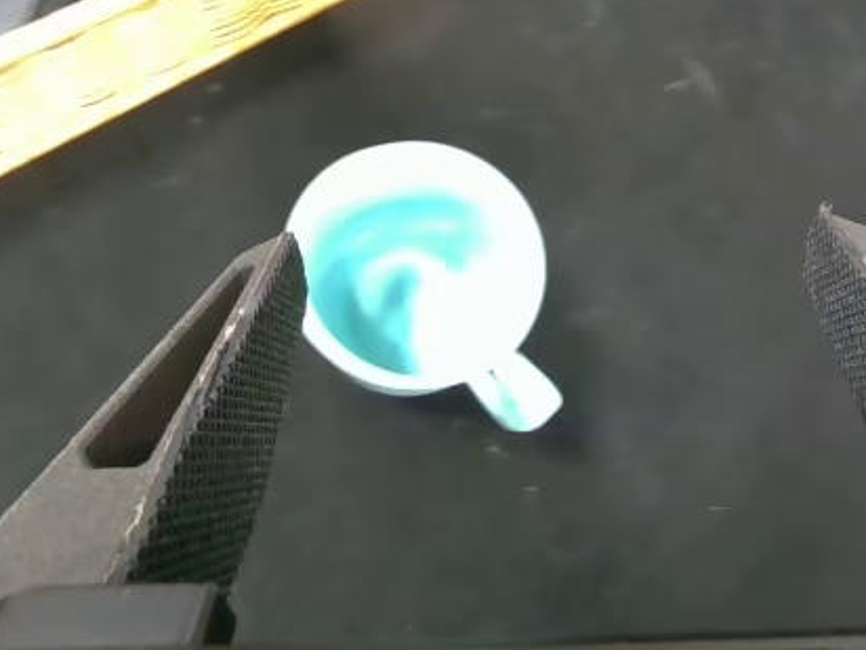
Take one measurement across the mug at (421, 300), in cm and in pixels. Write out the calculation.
Physical size ≈ 8.0 cm
Endpoints: (406, 141), (431, 392)
Apparent size = √((431 − 406)² + (392 − 141)²) = 252 px
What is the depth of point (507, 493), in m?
0.286
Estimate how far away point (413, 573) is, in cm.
27.2
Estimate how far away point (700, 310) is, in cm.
32.4
